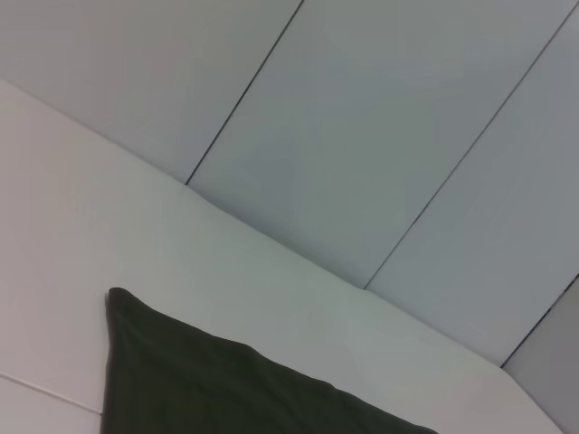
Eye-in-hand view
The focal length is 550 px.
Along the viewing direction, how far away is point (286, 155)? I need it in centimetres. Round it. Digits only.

91

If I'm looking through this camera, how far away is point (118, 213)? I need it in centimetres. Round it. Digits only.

60

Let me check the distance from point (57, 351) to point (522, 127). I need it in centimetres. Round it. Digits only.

86

